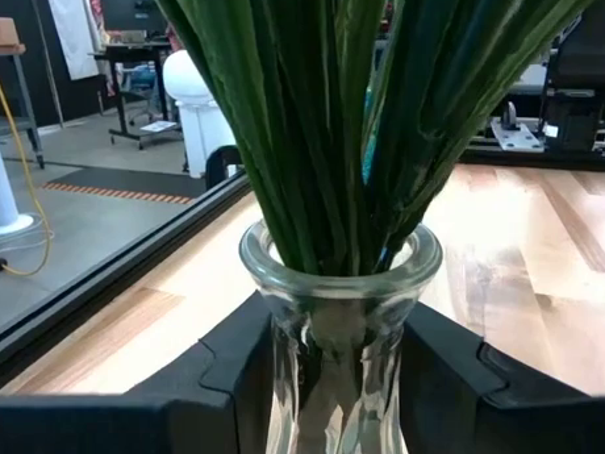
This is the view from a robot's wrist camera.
Prompt: What's the length of the vector from pixel x=603, y=275 to pixel x=571, y=158 (m)? Digits only.
Response: 0.281

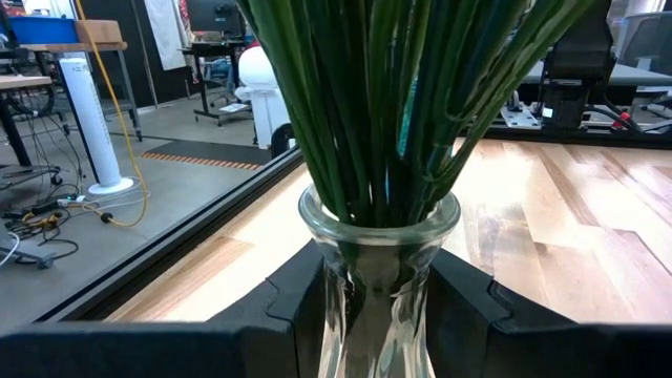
Prompt: What's the length of the vector from pixel x=557, y=207 to pixel x=647, y=263 (m)? Digits only.
Response: 0.092

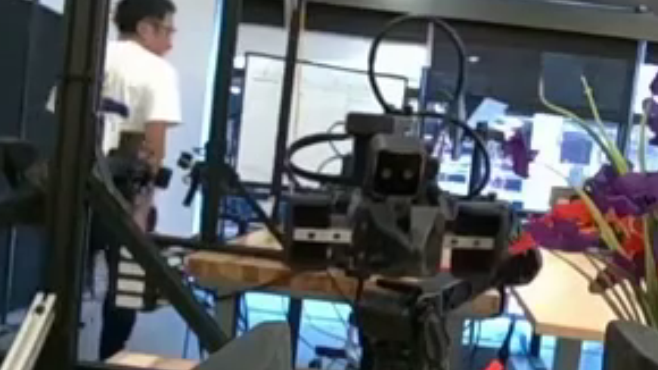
Prompt: What's the length of the vector from pixel x=171, y=289 to pixel x=520, y=103 (m)? Digits only.
Response: 4.054

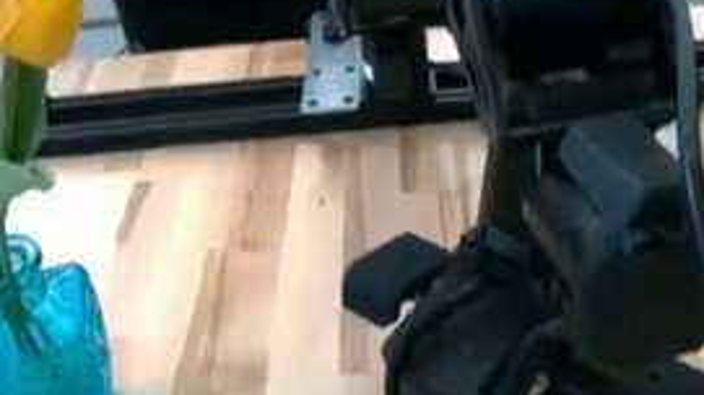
Prompt: What's the length of the vector from pixel x=128, y=362 to pixel x=414, y=378 (m)? Digits only.
Response: 0.265

